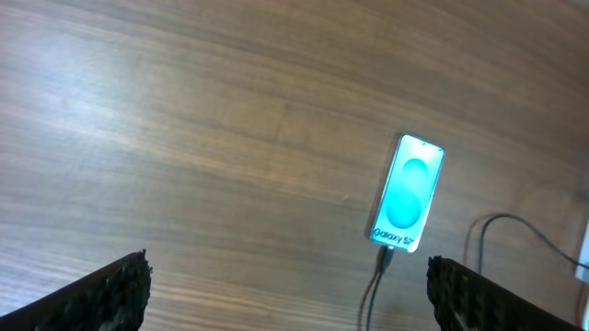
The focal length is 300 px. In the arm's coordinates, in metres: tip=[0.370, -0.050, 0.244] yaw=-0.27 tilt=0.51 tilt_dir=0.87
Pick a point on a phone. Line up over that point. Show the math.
Phone: at (399, 214)
Going straight down, the gripper lands at: (243, 196)
Gap right in the image ≈ 0.201 m
Gap up in the image ≈ -0.025 m
Image right, in the arm's axes = (cos(yaw), sin(yaw)) = (cos(-0.27), sin(-0.27)) = (0.964, -0.267)
Image up, in the arm's axes = (-sin(yaw), cos(yaw)) = (0.267, 0.964)
Move = gap right × image right + gap up × image up = 0.201 × (0.964, -0.267) + (-0.025) × (0.267, 0.964) = (0.187, -0.078) m
Target = tip + move = (0.370, -0.050) + (0.187, -0.078) = (0.557, -0.128) m
Length of the move = √(0.187² + (-0.078)²) = 0.203 m
Lined up before moving (within 0.02 m)? 0.203 ≥ 0.02, so no
